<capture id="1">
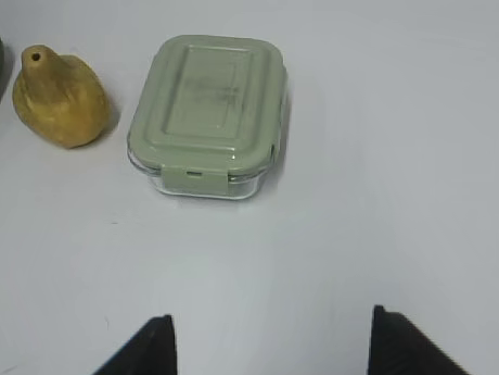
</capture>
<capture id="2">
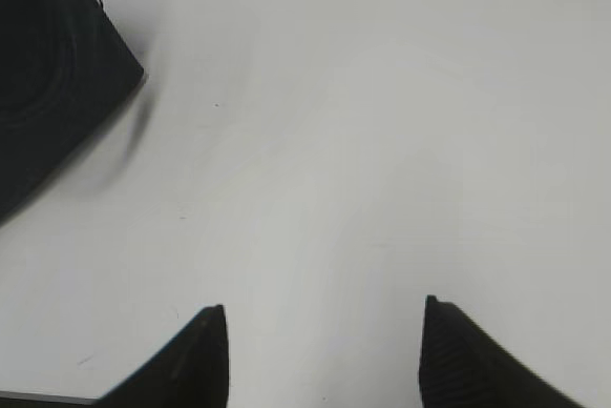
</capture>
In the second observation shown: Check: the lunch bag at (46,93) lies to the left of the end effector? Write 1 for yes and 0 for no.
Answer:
1
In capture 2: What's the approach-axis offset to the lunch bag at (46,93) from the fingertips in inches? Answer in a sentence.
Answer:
For the fingertips to be even with the lunch bag at (46,93), the arm must advance 11.2 inches.
